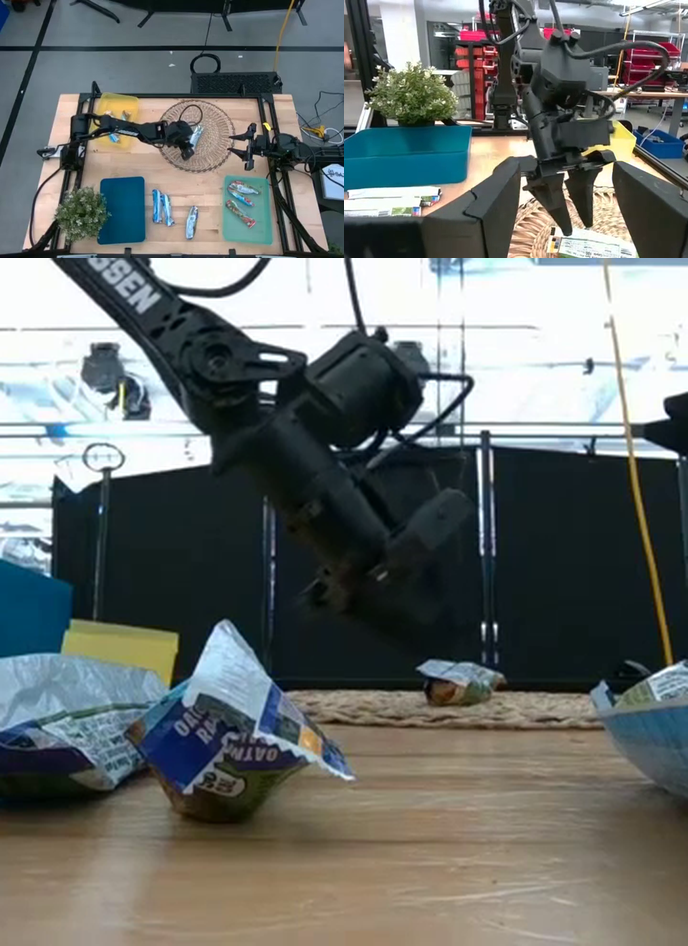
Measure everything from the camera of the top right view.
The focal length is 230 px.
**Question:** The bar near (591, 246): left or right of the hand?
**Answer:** right

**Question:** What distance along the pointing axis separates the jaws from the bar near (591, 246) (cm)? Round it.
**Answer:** 11

